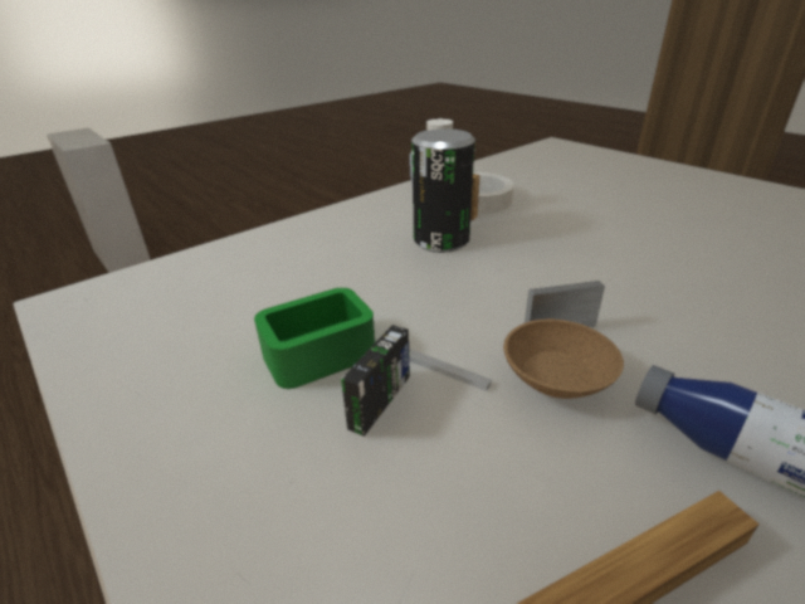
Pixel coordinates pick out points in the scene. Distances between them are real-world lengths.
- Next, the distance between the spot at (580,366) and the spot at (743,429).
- around 0.113 m
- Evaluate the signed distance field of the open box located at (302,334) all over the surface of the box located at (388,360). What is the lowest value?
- around 0.025 m
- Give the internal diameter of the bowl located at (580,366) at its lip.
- around 0.078 m
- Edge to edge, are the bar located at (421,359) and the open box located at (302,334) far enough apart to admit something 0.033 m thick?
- no
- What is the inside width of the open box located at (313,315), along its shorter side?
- around 0.043 m
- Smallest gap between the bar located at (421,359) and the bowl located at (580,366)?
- around 0.018 m
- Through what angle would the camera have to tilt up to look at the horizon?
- around 33°
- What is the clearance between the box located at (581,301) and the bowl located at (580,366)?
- around 0.013 m
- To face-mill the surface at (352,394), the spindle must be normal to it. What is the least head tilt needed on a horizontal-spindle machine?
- around 0°
